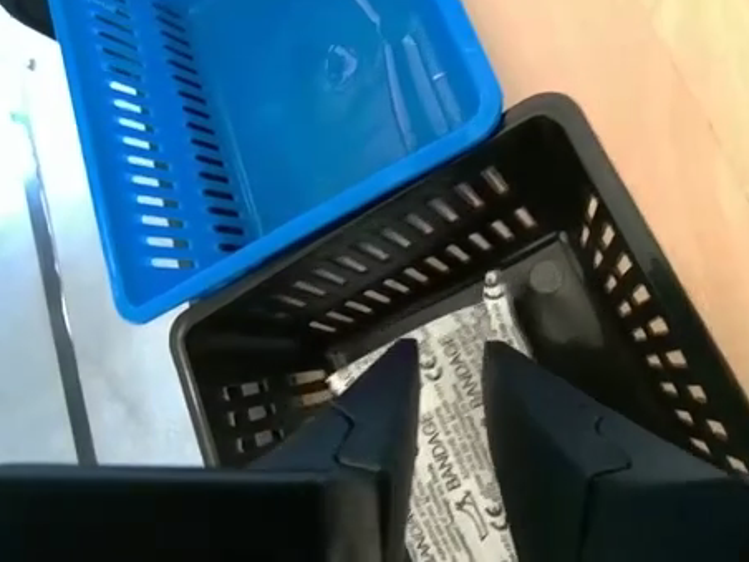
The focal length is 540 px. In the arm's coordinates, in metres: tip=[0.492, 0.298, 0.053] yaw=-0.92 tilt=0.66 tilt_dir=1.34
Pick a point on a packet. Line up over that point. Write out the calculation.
Packet: at (458, 413)
Spot straight below the gripper: (511, 358)
Error right in the picture ≈ -0.016 m
Error up in the picture ≈ -0.016 m
Picture right, in the arm's axes = (cos(yaw), sin(yaw)) = (cos(-0.92), sin(-0.92)) = (0.606, -0.796)
Picture up, in the arm's axes = (-sin(yaw), cos(yaw)) = (0.796, 0.606)
Move = error right · picture right + error up · picture up = -0.016 · (0.606, -0.796) + (-0.016) · (0.796, 0.606) = (-0.022, 0.003) m
Goal = tip + move = (0.492, 0.298) + (-0.022, 0.003) = (0.470, 0.301) m
Length of the move = √((-0.022)² + 0.003²) = 0.022 m
Lined up before moving (within 0.02 m)? 0.022 ≥ 0.02, so no
